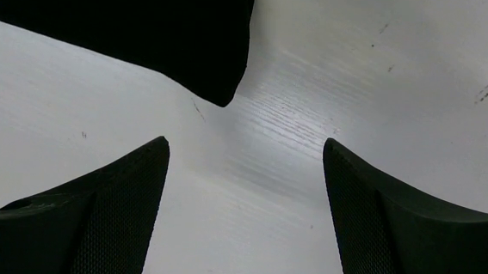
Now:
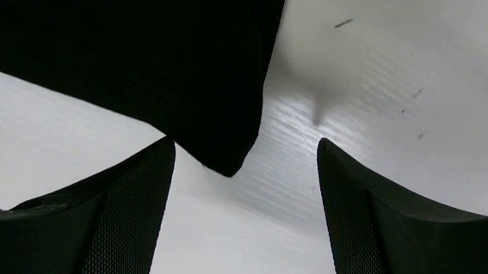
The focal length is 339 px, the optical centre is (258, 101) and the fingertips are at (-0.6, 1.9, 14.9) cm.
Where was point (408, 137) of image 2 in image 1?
[379, 71]
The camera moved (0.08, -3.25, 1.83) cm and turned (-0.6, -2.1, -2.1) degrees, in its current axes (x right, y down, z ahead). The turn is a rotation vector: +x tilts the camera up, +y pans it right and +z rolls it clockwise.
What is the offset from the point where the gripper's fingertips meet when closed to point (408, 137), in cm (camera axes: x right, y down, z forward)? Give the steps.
In image 1: (379, 71)
Lens distortion: small
Corrected for the turn = (379, 71) rotated by (0.6, 2.1, 2.1) degrees = (394, 72)
Shift in y = 72 − 137 = -65 px
Pixels from centre = 72 − 101 = -29 px
Depth = (focal length × move down − pixels from centre × move ahead) ÷ shift = (339 × (-3.25) − (-29) × 1.83) ÷ (-65) = (-1101.75 − (-53.07)) ÷ (-65) = -1048.68 ÷ (-65) = 16.1 cm
Right of the camera = (x − centre x) × depth ÷ focal length = (408 − 258) × 16.1 ÷ 339 = 7.1 cm
Down from the camera = (y − centre y) × depth ÷ focal length = (137 − 101) × 16.1 ÷ 339 = 1.7 cm
Offset = (right, down, depth) − fingertips = (7.1, 1.7, 16.1) − (-0.6, 1.9, 14.9) = (7.7, -0.2, 1.2) cm
Would the fingertips close on that exact spot? no
